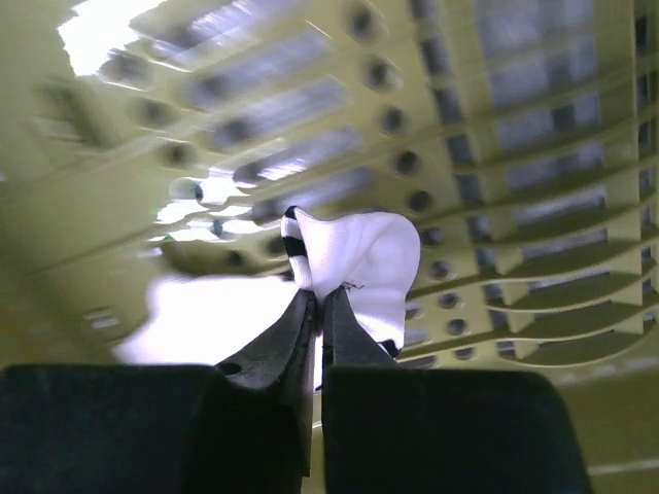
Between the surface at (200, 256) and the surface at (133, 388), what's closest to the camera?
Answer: the surface at (133, 388)
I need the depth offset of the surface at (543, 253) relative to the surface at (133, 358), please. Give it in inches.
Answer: -1.5 in
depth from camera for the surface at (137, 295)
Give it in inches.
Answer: 7.3 in
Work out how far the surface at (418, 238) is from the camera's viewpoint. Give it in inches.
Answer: 6.0 in
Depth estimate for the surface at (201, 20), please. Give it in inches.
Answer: 5.1 in
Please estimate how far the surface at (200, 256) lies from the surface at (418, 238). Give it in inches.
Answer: 3.6 in
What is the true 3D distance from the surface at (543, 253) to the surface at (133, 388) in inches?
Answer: 6.5 in
